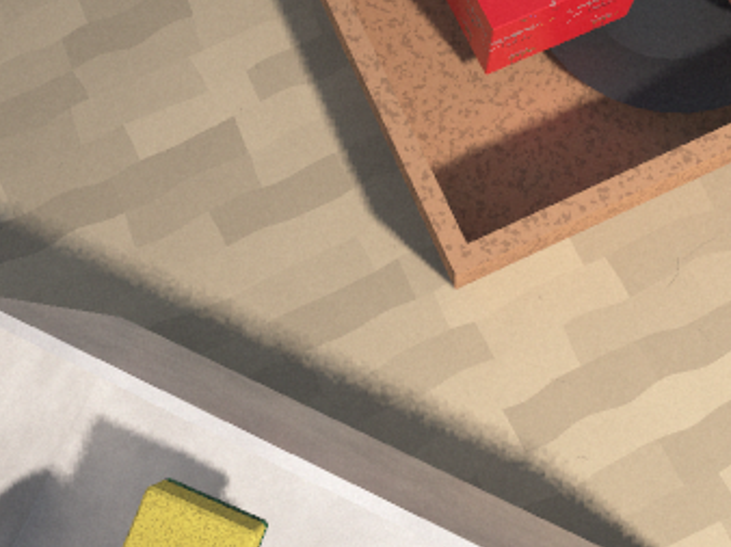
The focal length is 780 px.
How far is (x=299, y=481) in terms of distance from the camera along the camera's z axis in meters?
0.486

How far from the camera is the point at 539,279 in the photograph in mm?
487

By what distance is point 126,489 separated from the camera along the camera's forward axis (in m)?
0.498

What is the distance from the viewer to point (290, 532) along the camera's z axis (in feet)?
1.586
